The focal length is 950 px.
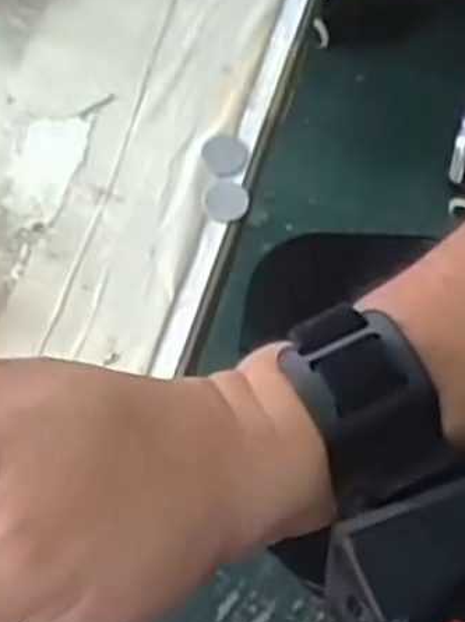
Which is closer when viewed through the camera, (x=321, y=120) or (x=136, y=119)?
(x=136, y=119)

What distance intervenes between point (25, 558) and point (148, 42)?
0.247m

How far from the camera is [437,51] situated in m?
1.316

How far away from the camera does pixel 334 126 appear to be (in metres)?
1.298

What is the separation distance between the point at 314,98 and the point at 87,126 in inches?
38.34

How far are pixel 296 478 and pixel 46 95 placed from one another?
8.49 inches

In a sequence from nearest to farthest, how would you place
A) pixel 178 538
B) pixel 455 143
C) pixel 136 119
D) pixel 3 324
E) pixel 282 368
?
pixel 178 538 → pixel 282 368 → pixel 3 324 → pixel 136 119 → pixel 455 143

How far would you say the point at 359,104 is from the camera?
1309 millimetres

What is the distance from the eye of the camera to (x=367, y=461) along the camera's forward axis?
259 mm

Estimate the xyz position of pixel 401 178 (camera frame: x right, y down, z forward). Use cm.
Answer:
(22.1, -17.3, 124.5)

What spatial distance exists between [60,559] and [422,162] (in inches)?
42.80

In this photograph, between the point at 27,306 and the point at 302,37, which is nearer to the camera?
the point at 27,306

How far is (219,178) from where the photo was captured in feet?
1.224

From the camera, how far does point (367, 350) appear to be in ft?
0.862

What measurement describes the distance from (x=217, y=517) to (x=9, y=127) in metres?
0.213

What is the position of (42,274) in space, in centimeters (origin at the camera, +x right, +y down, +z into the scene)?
(-7.1, -1.4, 35.9)

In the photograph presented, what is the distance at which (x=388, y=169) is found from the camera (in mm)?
1253

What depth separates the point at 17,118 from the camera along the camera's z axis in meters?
0.393

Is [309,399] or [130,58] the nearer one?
[309,399]

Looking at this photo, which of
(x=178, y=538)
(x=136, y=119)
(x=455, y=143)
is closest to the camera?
(x=178, y=538)

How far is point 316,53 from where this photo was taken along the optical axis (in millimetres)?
1359

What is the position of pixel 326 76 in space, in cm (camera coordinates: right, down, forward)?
(13.1, -32.9, 134.0)
